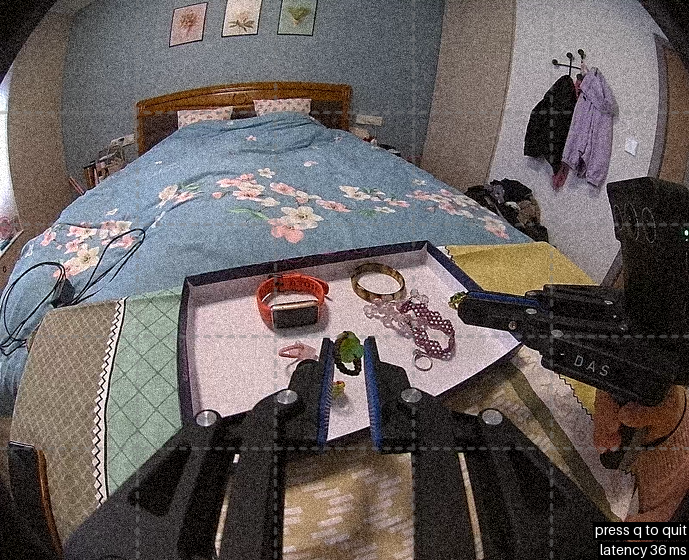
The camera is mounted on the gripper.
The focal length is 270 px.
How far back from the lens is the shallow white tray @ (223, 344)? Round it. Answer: ~21 centimeters
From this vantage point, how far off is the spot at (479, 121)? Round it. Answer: ~165 centimeters
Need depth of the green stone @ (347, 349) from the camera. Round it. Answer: ~12 centimeters
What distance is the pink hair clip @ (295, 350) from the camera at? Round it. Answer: ~21 centimeters
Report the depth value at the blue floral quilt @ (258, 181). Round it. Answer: ~71 centimeters
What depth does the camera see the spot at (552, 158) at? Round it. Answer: ~106 centimeters
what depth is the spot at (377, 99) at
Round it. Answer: ~198 centimeters
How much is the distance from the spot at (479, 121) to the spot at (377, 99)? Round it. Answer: ~92 centimeters
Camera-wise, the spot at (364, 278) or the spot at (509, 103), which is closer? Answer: the spot at (364, 278)
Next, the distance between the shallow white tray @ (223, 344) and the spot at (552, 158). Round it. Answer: ~171 centimeters
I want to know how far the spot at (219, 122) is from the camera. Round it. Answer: ~146 centimeters
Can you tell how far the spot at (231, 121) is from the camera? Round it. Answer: ~150 centimeters
